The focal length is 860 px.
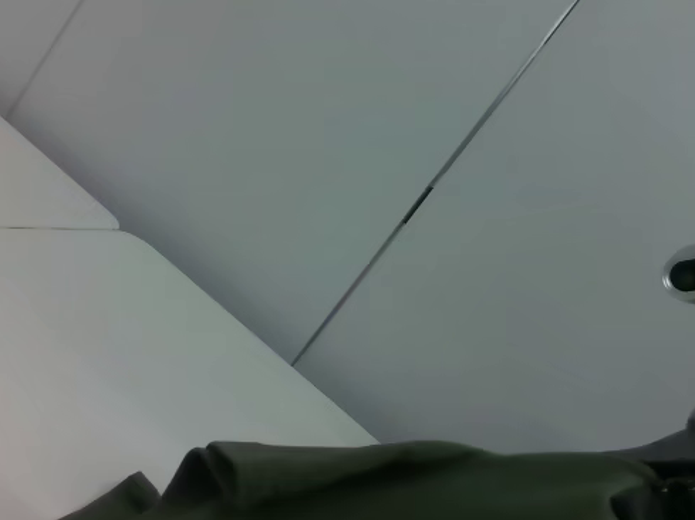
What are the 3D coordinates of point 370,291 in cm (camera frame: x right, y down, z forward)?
(2.2, 3.0, 82.1)

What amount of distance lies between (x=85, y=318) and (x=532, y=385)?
406mm

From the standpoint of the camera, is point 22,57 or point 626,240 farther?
point 22,57

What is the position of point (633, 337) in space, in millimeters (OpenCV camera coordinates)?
(248, 67, 769)

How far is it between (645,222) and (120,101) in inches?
20.19

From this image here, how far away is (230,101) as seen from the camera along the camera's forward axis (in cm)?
84.0

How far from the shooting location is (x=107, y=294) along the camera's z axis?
2.140 feet

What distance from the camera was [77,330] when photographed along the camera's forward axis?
56.8 cm

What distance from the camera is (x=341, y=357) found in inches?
32.68

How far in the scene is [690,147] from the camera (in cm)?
75.1

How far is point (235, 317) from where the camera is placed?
84.9cm

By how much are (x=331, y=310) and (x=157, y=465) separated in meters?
0.36

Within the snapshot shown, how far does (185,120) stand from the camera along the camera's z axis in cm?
85.1

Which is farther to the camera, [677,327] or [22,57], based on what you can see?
[22,57]

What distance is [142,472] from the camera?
18.69 inches

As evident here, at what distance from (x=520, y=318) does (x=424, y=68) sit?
0.24 meters

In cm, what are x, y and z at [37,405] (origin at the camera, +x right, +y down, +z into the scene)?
(-16.6, 7.8, 46.1)

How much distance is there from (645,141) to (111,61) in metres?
0.51

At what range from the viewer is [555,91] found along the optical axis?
0.77m

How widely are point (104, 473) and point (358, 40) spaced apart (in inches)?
19.64
